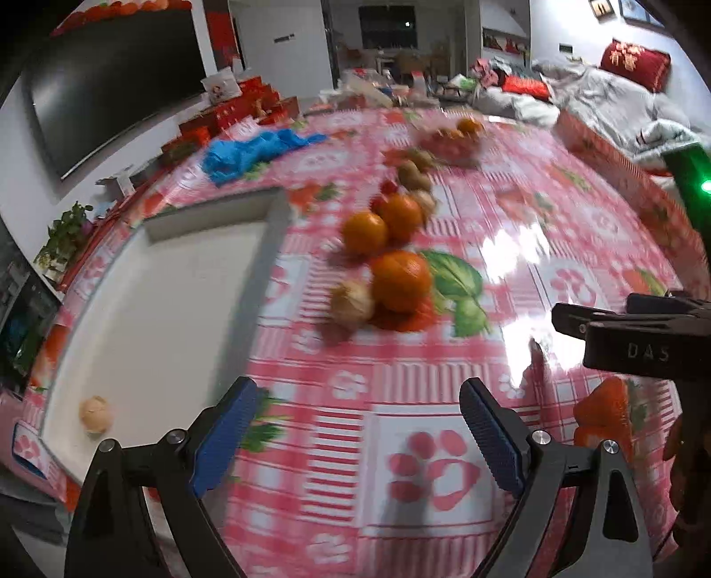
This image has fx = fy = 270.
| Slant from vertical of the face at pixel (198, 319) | 89 deg |
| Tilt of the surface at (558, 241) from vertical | 90 deg |
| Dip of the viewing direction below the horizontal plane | 49 deg |
